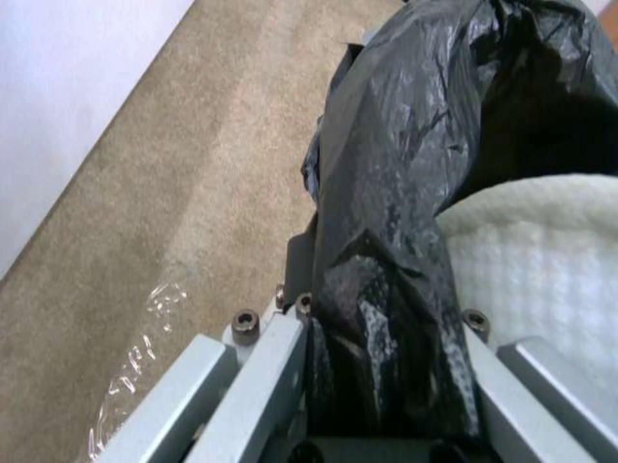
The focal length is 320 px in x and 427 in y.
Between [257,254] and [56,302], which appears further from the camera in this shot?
[257,254]

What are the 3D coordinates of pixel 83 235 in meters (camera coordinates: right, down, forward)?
(-0.297, 0.005, 0.407)

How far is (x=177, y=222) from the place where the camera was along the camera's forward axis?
1.517 feet

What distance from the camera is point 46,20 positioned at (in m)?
0.30

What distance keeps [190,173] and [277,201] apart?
0.473ft

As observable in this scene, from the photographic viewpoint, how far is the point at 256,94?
2.051 ft

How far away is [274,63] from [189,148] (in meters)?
0.27

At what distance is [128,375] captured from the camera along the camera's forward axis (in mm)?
368

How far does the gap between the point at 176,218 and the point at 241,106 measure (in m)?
0.22

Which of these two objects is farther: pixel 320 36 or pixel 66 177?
pixel 320 36

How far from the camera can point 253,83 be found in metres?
0.64

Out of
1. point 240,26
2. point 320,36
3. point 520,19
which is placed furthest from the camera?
point 320,36

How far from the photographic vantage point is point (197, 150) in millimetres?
523

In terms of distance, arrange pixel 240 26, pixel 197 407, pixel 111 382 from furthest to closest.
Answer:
pixel 240 26 > pixel 111 382 > pixel 197 407

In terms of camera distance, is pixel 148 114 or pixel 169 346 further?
pixel 148 114

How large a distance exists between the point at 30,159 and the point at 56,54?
0.290 feet

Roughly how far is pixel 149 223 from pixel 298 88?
1.265 ft

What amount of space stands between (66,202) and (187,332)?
0.686 ft

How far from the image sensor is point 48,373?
0.34m

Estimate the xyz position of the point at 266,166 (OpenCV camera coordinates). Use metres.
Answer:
(-0.077, -0.087, 0.565)

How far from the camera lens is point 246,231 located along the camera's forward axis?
49.8cm

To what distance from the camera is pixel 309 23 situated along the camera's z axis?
799 mm

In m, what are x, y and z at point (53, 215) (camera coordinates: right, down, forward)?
(-0.333, -0.014, 0.402)
